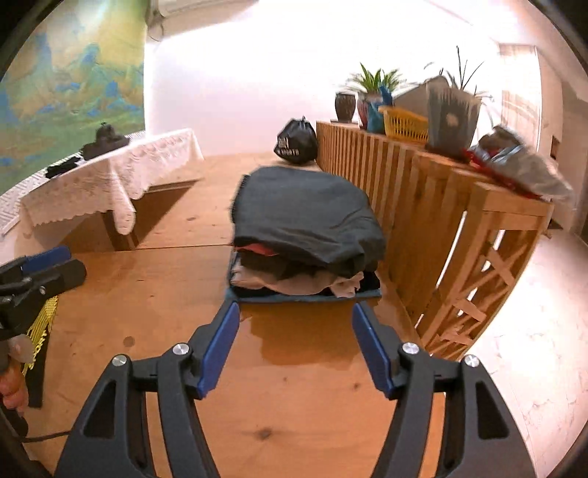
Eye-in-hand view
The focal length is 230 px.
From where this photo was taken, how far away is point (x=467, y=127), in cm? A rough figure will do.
29
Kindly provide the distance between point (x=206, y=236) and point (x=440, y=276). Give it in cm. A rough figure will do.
57
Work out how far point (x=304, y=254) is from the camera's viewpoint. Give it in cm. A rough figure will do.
32
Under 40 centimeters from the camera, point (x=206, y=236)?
no
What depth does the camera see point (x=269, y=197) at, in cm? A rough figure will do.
38
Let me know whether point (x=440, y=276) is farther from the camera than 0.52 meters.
no
